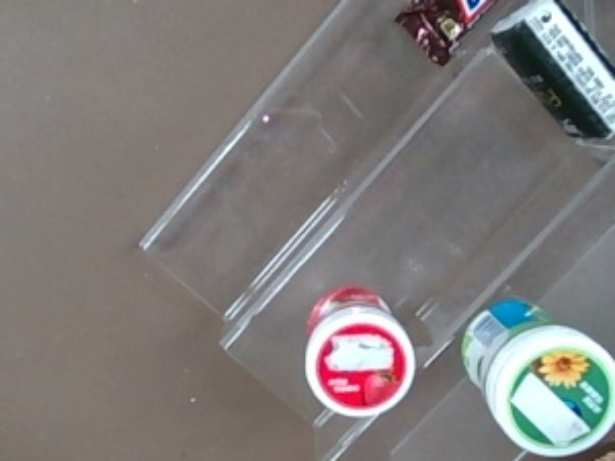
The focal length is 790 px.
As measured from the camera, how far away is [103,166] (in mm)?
550

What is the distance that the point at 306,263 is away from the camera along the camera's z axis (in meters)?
0.557

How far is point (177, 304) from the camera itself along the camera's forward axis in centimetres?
56.1

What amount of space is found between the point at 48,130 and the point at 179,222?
0.109 m

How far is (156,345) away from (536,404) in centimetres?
31.2

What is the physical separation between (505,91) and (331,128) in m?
0.117

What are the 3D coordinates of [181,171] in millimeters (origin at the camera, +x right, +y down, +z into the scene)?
(-87, -40, 551)

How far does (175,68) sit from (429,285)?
8.96 inches

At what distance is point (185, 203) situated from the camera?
55.3 centimetres

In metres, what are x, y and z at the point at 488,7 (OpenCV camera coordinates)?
(0.109, -0.132, 0.498)

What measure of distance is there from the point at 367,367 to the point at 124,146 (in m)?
0.255

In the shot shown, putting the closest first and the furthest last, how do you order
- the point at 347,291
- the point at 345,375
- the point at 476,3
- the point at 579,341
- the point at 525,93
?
the point at 579,341, the point at 345,375, the point at 347,291, the point at 476,3, the point at 525,93

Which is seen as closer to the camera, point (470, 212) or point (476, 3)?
point (476, 3)

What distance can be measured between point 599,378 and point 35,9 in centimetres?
42.3

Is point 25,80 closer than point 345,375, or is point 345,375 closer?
point 345,375

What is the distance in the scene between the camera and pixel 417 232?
0.553 m

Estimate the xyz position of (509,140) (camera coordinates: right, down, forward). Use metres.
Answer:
(0.135, -0.059, 0.547)

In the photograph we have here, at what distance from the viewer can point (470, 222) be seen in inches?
21.74

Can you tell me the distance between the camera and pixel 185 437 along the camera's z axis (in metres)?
0.571

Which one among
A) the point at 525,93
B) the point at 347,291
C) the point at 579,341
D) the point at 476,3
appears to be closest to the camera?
the point at 579,341

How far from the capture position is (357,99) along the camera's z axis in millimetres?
546

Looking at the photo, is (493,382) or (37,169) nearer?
(493,382)

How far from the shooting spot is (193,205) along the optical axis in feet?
1.815
